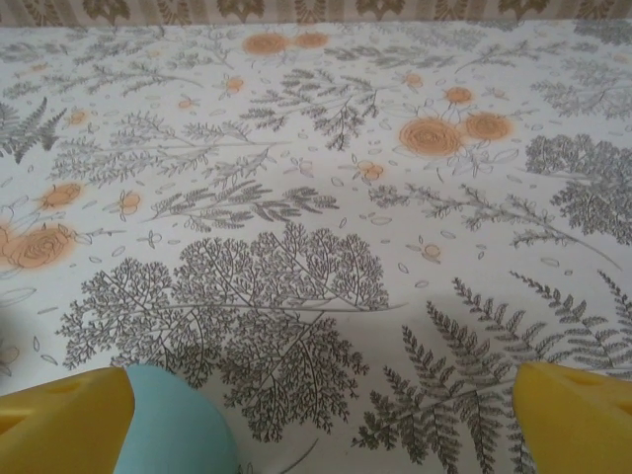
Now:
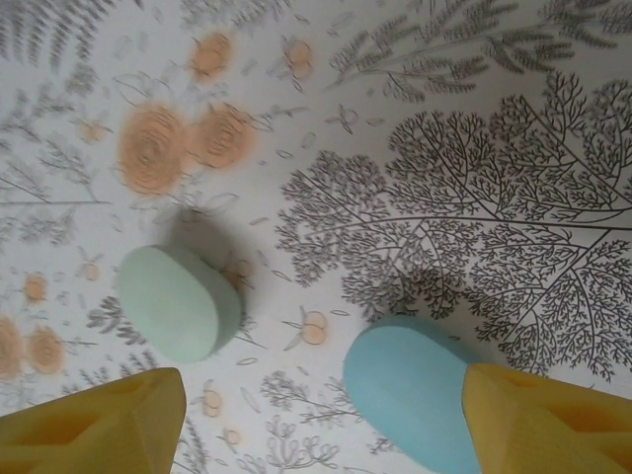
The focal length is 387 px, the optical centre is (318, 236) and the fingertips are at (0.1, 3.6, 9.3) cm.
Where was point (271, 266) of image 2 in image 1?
[41, 350]
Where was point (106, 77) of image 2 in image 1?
out of view
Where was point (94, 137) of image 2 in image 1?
out of view
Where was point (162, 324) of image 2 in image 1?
out of view
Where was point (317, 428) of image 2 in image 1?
out of view
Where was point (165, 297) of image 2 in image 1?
out of view
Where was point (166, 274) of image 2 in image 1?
out of view
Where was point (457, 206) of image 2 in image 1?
[222, 297]
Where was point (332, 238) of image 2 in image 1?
[113, 323]
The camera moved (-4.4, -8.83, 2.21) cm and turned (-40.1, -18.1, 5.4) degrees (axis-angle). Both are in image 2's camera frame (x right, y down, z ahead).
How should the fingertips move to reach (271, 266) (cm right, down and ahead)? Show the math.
Match in image 1: (41, 350)
Lens distortion: small
Without the rotation = (41, 350) rotated by (40.1, 18.1, -5.4) degrees = (192, 86)
Disparity in y = 86 - 266 = -180 px
Pixels from centre = 86 - 236 = -150 px
Depth = (focal length * move down - pixels from centre * move ahead) / disparity = (387 * (-8.83) - (-150) * 2.21) / (-180) = (-3417.21 - (-331.5)) / (-180) = -3085.71 / (-180) = 17.1 cm
Right of the camera = (x - centre x) * depth / focal length = (271 - 318) * 17.1 / 387 = -2.1 cm
Down from the camera = (y - centre y) * depth / focal length = (266 - 236) * 17.1 / 387 = 1.3 cm
Offset = (right, down, depth) - fingertips = (-2.1, 1.3, 17.1) - (0.1, 3.6, 9.3) = (-2.2, -2.3, 7.8) cm
Is that point where the fingertips would close? no
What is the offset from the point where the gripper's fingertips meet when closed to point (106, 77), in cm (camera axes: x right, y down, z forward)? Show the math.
Match in image 1: out of view, so can't triangulate
Depth: about 20.2 cm
Right of the camera: about -11.3 cm
Down from the camera: about -8.4 cm
Offset = (right, down, depth) - fingertips = (-11.3, -8.4, 20.2) - (0.1, 3.6, 9.3) = (-11.4, -12.0, 10.9) cm
Is that point where the fingertips would close? no
